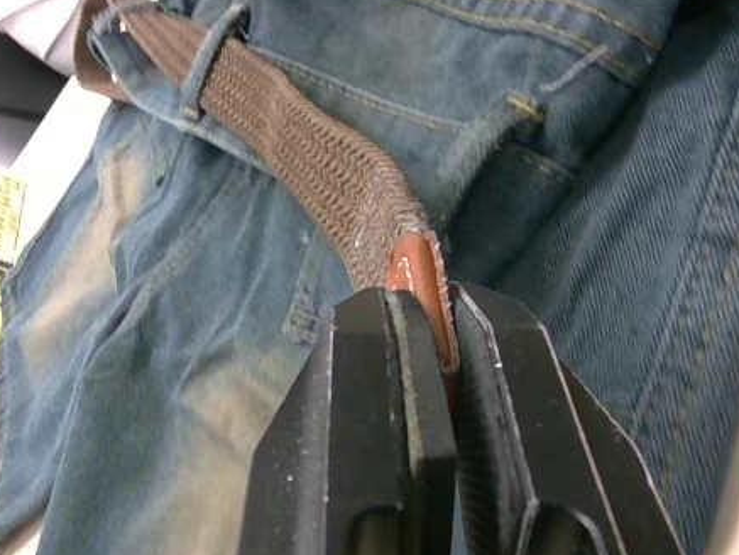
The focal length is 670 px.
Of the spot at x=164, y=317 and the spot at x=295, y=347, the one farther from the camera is the spot at x=164, y=317.
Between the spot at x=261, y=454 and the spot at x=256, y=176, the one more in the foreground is the spot at x=261, y=454.
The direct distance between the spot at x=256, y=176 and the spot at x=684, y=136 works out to 19.3 cm.
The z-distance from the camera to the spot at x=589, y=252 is 14.9 cm.
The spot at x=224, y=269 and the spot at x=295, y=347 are 7.9 cm apart.
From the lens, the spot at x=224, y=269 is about 29.0 cm away.
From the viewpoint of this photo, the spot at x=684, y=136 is 14.3 cm away.
